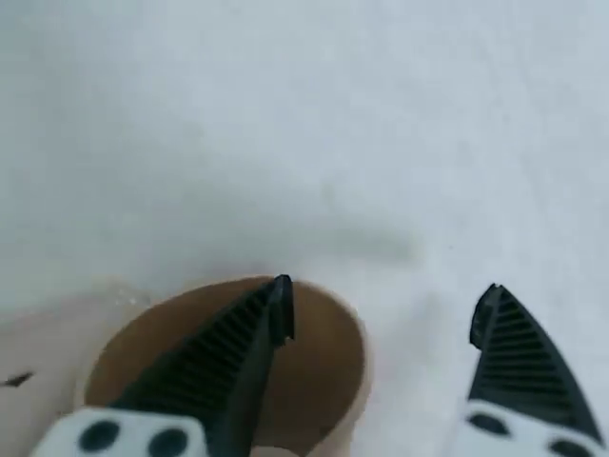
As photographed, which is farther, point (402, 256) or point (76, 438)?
point (402, 256)

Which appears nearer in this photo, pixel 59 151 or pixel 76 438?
pixel 76 438

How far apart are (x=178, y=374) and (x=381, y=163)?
9.0cm

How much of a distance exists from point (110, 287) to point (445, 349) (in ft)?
0.430

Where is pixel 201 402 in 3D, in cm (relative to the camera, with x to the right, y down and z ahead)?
(-2.2, 3.4, 8.5)

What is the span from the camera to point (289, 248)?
6.10 inches

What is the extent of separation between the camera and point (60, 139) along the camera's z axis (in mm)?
148

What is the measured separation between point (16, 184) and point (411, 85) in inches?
5.57

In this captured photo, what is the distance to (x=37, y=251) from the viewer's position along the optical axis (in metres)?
0.163

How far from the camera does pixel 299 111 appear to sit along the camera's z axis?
140mm

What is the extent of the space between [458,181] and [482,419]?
0.084 metres

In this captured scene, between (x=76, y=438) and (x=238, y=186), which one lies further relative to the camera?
(x=238, y=186)

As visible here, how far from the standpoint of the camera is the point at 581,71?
13.2 cm

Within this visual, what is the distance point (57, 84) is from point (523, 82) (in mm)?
150

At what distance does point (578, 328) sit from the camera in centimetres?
15.7

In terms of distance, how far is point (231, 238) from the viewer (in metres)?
0.154

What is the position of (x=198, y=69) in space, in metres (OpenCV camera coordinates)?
(-0.037, -0.051, 0.138)

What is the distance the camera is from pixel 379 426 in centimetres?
17.4

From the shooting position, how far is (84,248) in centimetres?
16.2

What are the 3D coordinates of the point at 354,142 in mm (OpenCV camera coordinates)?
(13, -29, 142)

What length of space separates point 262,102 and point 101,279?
93 millimetres
